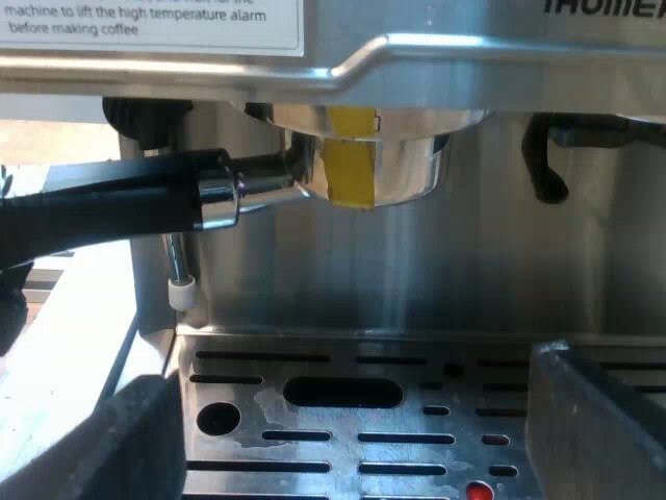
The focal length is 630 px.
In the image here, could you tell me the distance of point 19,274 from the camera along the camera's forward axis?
204 millimetres

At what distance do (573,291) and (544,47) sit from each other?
0.205 metres

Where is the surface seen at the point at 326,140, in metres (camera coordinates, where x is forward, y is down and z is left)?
(0.193, -0.037, 0.005)

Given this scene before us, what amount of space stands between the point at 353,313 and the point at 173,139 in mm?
126

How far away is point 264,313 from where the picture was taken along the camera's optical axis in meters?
0.330

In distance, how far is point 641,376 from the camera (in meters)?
0.316

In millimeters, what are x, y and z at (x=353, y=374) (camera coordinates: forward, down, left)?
(312, 55, -5)

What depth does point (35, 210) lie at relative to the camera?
193 millimetres

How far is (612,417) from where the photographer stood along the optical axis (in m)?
0.083

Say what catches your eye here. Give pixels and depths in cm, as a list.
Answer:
- espresso machine [437,271]: 31.5 cm

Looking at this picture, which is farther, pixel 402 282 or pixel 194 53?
pixel 402 282

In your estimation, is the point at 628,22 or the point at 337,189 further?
the point at 337,189

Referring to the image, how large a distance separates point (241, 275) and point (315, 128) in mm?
154

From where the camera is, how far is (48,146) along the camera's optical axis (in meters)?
0.586

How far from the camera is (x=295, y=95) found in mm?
148

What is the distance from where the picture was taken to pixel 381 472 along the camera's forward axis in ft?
0.877

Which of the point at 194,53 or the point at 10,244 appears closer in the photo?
the point at 194,53

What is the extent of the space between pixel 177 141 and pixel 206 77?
13.4cm
